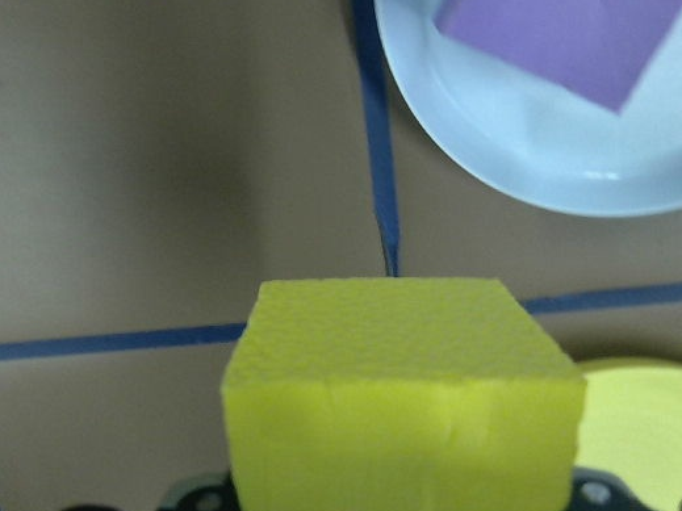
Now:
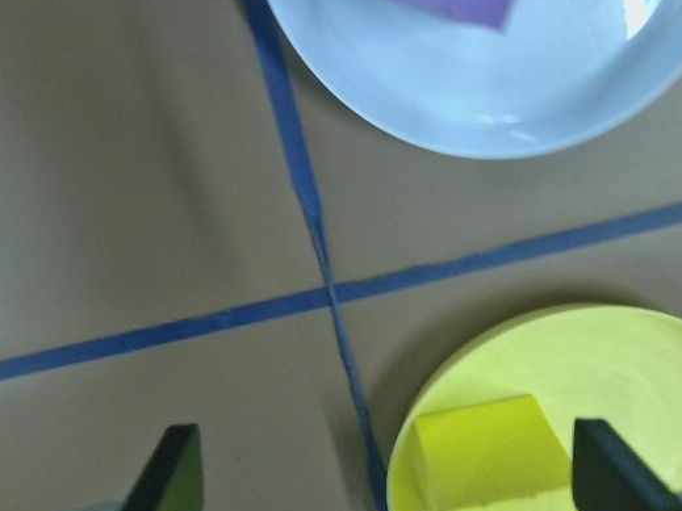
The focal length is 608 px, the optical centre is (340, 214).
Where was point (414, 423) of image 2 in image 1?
hidden
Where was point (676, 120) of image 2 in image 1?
out of view
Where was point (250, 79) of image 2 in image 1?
[351, 112]
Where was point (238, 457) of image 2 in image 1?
hidden
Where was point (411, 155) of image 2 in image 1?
[499, 199]
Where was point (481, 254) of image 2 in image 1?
[554, 299]
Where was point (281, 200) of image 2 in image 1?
[366, 227]
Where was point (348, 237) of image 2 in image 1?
[425, 268]
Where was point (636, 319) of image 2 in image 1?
out of view
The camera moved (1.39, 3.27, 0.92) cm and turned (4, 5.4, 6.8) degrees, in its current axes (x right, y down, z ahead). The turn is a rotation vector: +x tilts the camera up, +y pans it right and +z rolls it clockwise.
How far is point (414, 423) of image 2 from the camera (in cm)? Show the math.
In image 1: hidden, so can't triangulate
Depth by eye ≈ 31.4 cm
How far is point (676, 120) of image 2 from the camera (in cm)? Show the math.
In image 1: out of view, so can't triangulate
Depth by eye ≈ 28.3 cm
